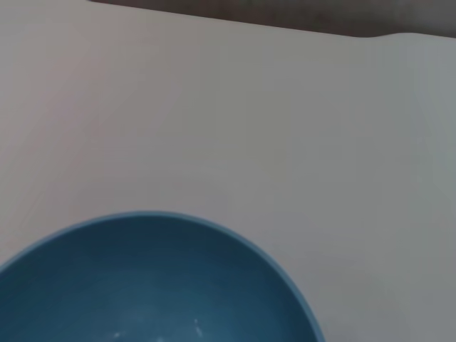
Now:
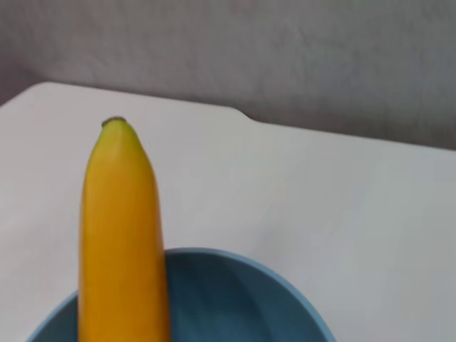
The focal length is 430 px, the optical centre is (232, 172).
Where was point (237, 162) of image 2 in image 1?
[56, 33]
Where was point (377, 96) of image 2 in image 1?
out of view
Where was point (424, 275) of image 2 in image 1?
[235, 128]
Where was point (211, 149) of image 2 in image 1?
[27, 21]
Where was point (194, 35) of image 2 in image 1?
out of view
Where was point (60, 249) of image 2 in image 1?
out of view
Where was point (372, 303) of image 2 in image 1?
[181, 155]
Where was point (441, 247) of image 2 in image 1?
[256, 104]
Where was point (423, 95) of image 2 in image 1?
out of view
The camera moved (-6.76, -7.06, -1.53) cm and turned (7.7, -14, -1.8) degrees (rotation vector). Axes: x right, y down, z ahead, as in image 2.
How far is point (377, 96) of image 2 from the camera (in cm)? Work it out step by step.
In image 1: out of view, so can't triangulate
Estimated depth ≈ 50.1 cm
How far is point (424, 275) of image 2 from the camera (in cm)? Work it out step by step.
In image 1: (235, 128)
Lens distortion: small
Without the rotation = (235, 128) rotated by (-7.7, 14, 1.8) degrees = (343, 188)
Disparity in y = 188 - 275 = -87 px
Pixels from centre = 188 - 172 = 16 px
Depth = (focal length × move down - pixels from centre × move ahead) / disparity = (430 × (-7.06) - 16 × (-1.53)) / (-87) = (-3035.8 - (-24.48)) / (-87) = -3011.32 / (-87) = 34.6 cm
